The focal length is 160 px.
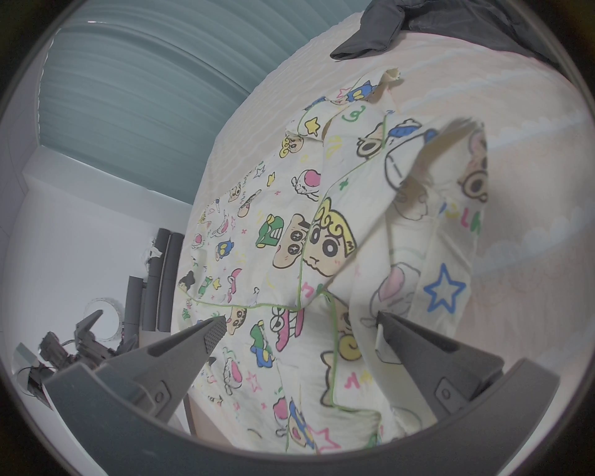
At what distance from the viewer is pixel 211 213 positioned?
371mm

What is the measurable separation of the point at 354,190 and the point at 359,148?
0.038 metres

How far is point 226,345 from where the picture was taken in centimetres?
18.5

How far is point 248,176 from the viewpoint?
0.926ft

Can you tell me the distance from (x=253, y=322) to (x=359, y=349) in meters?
0.128

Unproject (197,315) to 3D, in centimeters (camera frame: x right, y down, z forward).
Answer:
(-18.8, 14.6, 25.6)

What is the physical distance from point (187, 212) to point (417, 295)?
2.476 metres

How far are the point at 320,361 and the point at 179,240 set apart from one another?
2256 mm

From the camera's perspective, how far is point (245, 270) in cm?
19.6

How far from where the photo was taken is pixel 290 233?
6.21 inches

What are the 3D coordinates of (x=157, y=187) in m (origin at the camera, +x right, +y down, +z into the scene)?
(-1.752, -0.641, 1.558)

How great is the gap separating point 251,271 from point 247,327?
6.7cm

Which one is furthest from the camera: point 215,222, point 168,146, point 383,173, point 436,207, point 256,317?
point 168,146

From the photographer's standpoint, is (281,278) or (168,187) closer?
(281,278)

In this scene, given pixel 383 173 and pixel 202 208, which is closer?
pixel 383 173

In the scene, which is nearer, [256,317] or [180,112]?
[256,317]

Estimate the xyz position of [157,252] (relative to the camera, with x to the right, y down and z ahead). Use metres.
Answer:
(-1.631, 0.168, 1.500)

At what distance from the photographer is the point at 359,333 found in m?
0.081

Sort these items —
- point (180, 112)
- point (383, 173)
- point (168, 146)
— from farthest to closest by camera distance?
1. point (168, 146)
2. point (180, 112)
3. point (383, 173)

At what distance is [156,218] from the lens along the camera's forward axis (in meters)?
1.580

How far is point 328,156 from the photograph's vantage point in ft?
0.399

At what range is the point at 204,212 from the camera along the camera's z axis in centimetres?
42.8

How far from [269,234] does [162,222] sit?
2.203 metres
